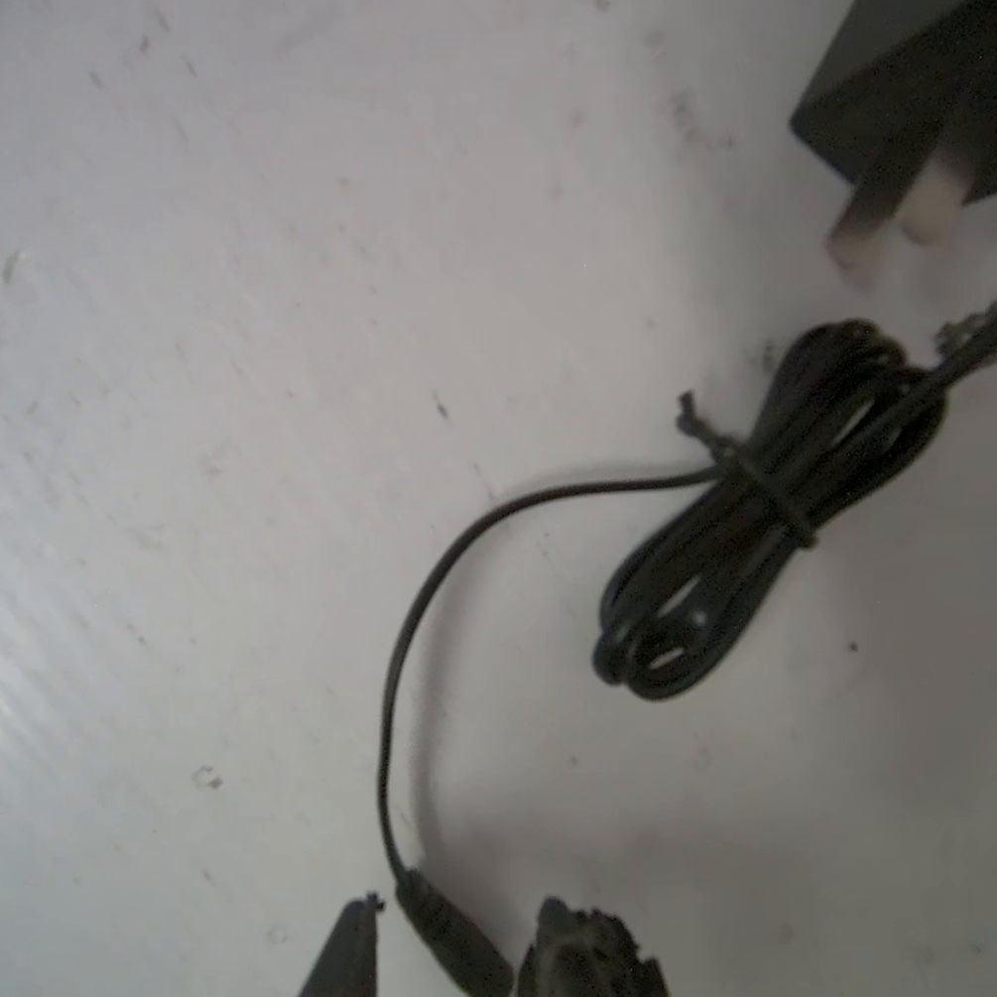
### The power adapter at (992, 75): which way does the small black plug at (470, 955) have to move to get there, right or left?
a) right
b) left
a

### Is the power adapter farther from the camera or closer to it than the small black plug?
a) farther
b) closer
b

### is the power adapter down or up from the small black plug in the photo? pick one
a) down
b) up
b

